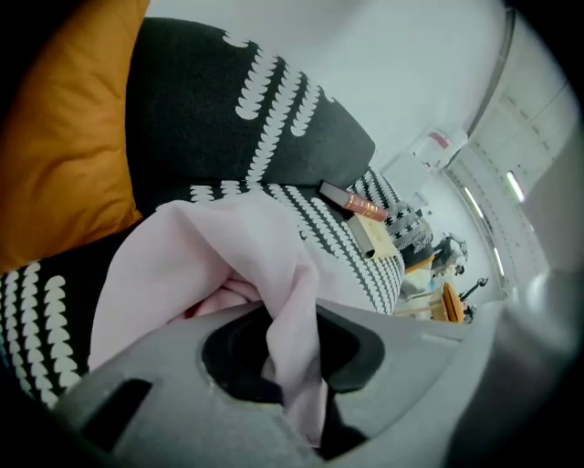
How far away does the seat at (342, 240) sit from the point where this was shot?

About 391 millimeters

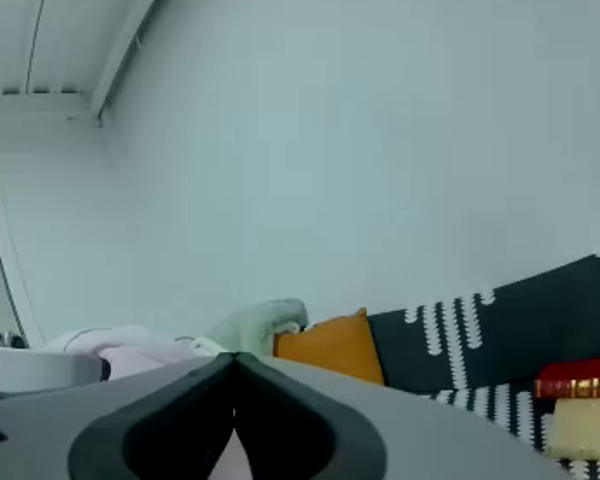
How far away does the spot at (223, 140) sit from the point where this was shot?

About 1234 millimeters

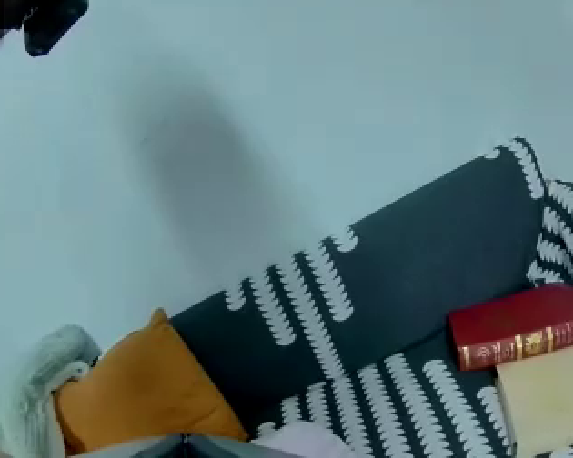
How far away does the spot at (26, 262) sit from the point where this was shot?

About 503 millimeters

